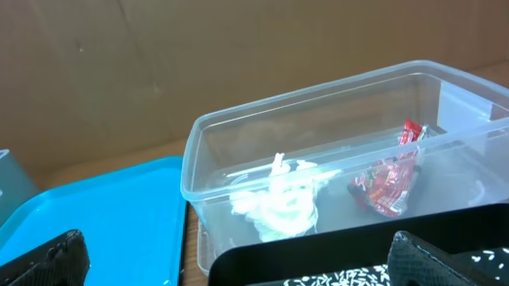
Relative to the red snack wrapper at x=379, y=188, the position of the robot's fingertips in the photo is lower.
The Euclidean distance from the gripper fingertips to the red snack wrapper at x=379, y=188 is 9.2 inches.
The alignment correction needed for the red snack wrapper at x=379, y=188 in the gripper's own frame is 5.1 inches right and 3.8 inches down.
